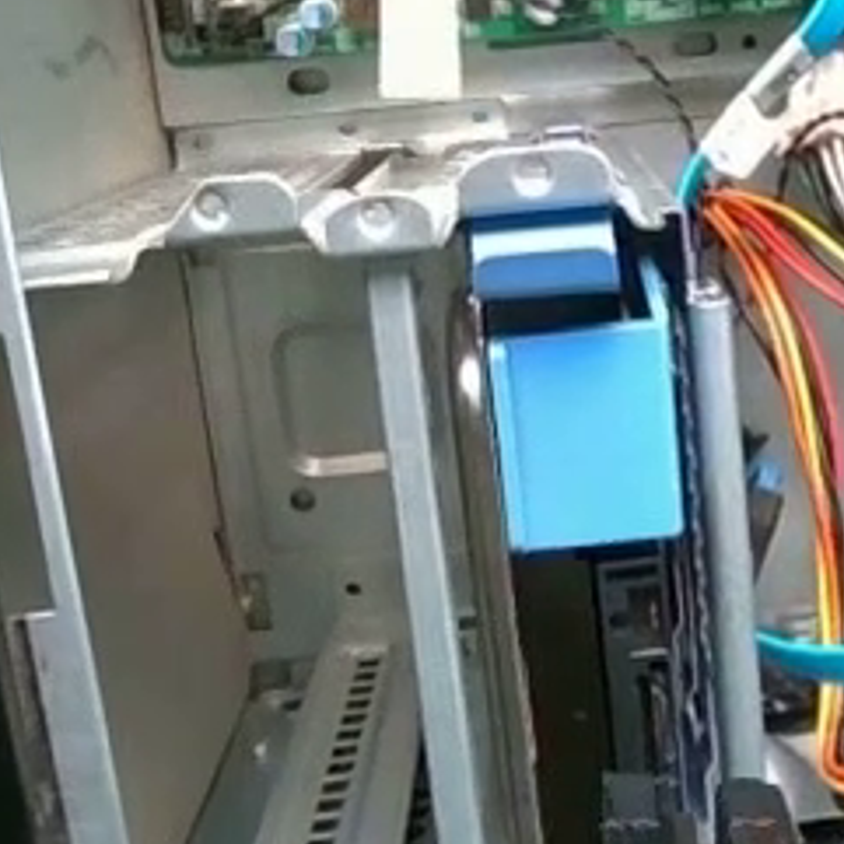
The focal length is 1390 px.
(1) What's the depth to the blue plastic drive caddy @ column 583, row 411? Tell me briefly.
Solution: About 0.17 m from the camera.
